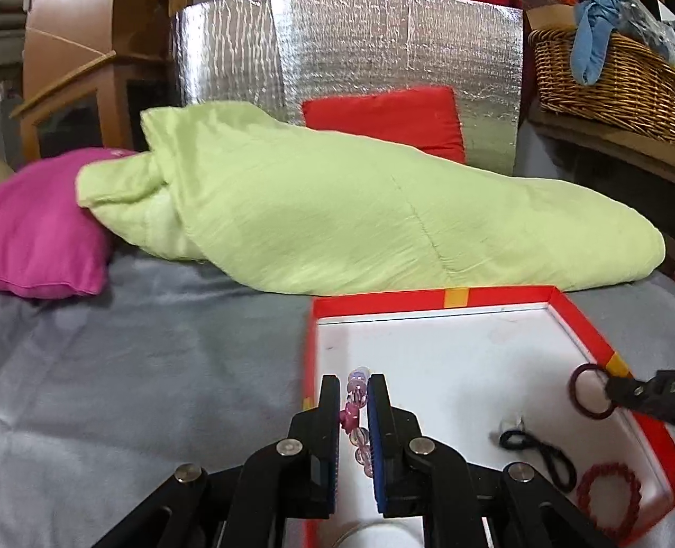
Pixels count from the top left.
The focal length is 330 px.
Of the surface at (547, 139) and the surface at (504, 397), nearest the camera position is the surface at (504, 397).
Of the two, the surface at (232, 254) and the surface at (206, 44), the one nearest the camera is the surface at (232, 254).
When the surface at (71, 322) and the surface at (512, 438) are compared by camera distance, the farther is the surface at (71, 322).
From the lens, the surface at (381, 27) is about 69.8 centimeters away.
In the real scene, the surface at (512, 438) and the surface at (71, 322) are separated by 53.2 centimeters, point to point.
